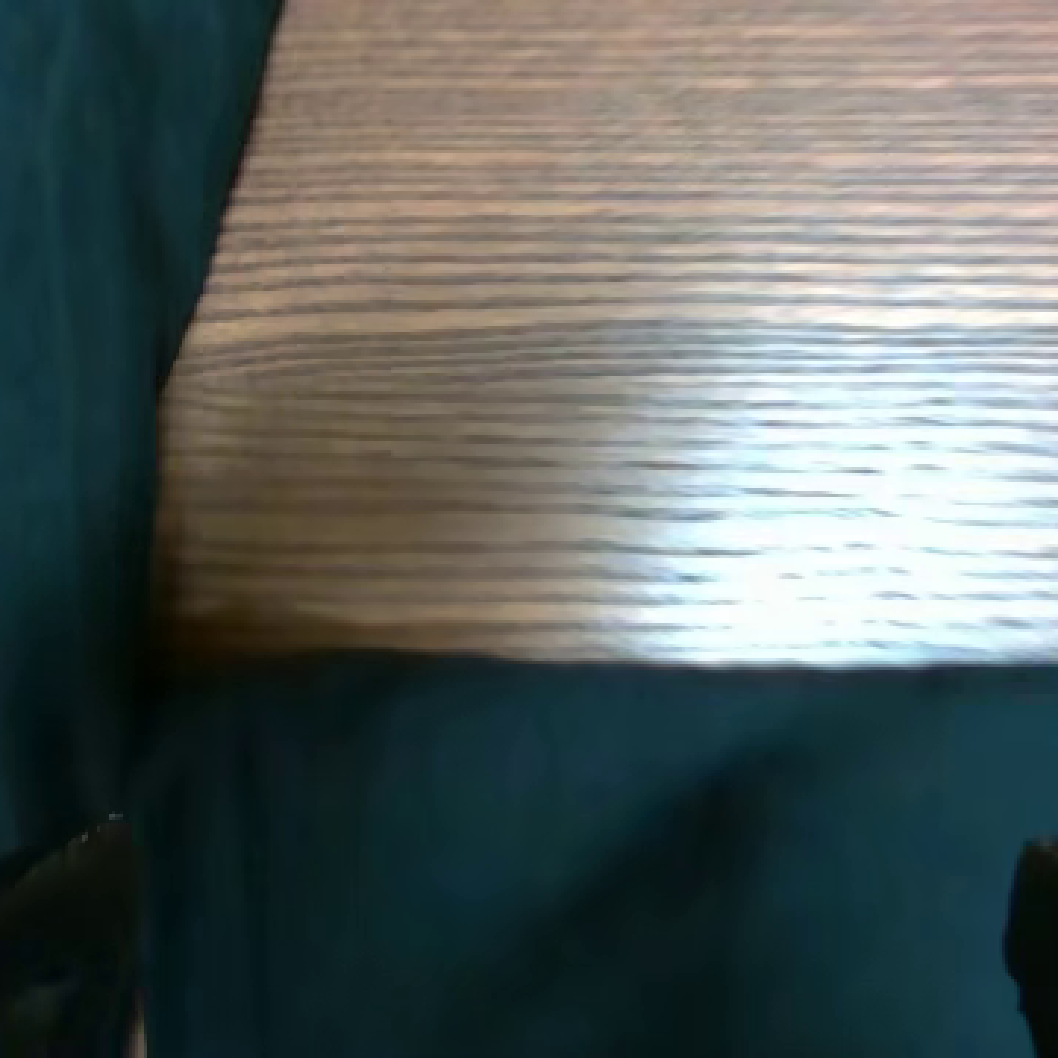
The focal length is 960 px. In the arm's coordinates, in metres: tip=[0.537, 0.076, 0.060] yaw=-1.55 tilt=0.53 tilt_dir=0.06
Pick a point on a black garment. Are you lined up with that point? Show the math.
Black garment: pixel (498, 856)
Spot straight below the gripper: (582, 763)
Error right in the picture ≈ -0.014 m
Error up in the picture ≈ -0.016 m
Picture right, in the arm's axes = (cos(yaw), sin(yaw)) = (cos(-1.55), sin(-1.55)) = (0.021, -1.000)
Picture up, in the arm's axes = (-sin(yaw), cos(yaw)) = (1.000, 0.021)
Move = error right * picture right + error up * picture up = -0.014 * (0.021, -1.000) + (-0.016) * (1.000, 0.021) = (-0.016, 0.014) m
New position = tip + move = (0.537, 0.076) + (-0.016, 0.014) = (0.521, 0.090) m
Distance to move = sqrt((-0.016)^2 + 0.014^2) = 0.021 m
Lined up (within 0.02 m)? 0.021 >= 0.02, so no
